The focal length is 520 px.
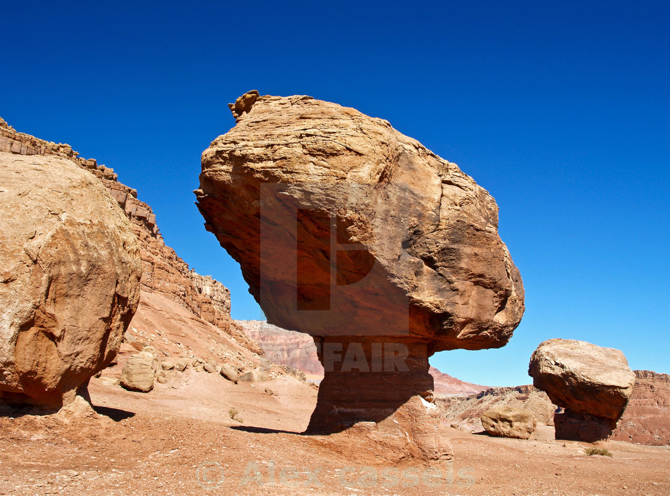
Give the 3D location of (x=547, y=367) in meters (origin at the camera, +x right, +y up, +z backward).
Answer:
(5.93, -3.35, -14.66)

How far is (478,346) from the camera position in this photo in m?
8.48

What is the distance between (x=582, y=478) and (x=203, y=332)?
19.1 meters

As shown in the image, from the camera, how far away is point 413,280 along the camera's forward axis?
23.5 ft

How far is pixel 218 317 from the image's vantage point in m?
33.1

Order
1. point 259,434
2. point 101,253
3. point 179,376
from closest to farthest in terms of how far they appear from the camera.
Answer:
point 101,253 → point 259,434 → point 179,376

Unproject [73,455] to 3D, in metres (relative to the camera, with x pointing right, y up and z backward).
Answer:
(-2.50, -1.98, -5.01)

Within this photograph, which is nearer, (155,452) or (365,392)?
(155,452)

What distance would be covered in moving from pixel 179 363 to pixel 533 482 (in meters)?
12.2

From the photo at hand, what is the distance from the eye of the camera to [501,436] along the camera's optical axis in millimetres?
15242

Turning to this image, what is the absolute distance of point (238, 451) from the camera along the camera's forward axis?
236 inches

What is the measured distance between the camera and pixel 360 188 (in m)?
6.29

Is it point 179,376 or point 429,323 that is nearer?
point 429,323

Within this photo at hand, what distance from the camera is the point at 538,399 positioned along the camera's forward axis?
931 inches

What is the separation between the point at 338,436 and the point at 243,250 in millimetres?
3086

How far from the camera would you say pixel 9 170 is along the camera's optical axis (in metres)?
5.56

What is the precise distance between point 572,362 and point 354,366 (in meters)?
8.75

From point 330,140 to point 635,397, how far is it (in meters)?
44.6

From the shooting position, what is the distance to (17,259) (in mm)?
4930

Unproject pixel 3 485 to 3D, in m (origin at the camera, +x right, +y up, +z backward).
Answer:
(-2.56, -1.84, -4.06)

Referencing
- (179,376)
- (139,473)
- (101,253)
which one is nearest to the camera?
(139,473)

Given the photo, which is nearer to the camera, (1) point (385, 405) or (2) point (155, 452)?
(2) point (155, 452)

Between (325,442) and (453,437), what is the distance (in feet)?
23.5
